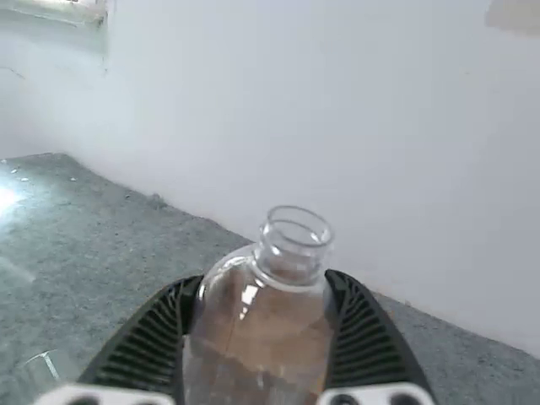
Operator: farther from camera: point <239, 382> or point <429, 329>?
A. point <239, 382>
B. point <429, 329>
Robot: B.
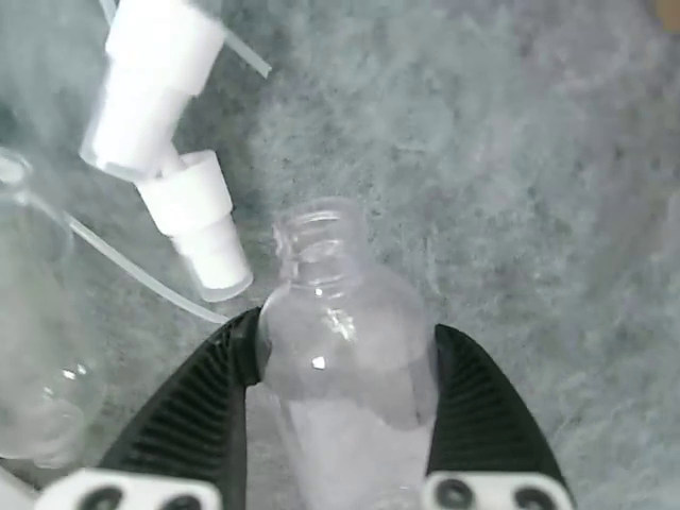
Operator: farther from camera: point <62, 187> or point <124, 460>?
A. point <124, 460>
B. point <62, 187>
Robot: B.
